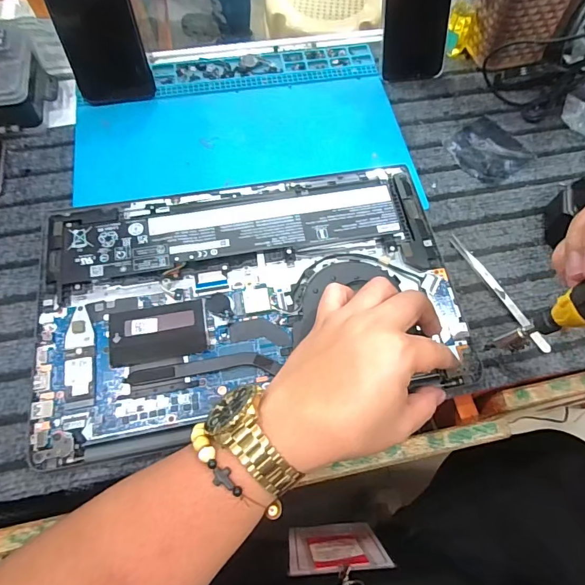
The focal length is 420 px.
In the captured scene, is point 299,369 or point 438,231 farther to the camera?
point 438,231

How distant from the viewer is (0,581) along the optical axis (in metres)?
0.254

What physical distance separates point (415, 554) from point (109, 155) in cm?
50.7

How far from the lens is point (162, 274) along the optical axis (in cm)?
37.2

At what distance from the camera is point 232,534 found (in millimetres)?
253

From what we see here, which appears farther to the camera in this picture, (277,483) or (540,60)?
(540,60)

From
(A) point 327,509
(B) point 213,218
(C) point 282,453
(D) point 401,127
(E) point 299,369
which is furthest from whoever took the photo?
(A) point 327,509

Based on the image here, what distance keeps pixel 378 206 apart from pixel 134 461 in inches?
12.02

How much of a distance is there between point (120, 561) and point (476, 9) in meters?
0.627

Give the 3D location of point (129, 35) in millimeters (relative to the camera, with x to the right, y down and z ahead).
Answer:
(-164, -262, 438)

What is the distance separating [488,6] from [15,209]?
0.551 m

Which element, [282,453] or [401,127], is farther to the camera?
[401,127]

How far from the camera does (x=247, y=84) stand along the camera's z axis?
1.619ft

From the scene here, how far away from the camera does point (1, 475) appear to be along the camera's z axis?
1.056 ft

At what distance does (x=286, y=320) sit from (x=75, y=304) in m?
0.181

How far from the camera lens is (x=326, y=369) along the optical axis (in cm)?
26.7

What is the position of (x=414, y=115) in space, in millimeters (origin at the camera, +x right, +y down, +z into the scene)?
(142, -203, 476)

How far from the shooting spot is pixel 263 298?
1.195 feet

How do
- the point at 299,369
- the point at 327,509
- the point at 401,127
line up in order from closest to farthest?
the point at 299,369 < the point at 401,127 < the point at 327,509

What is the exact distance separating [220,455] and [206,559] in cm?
6.3

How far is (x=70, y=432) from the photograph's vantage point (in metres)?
0.319

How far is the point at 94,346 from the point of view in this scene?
34.6 cm

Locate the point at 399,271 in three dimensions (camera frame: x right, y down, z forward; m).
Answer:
(0.099, -0.019, 0.377)
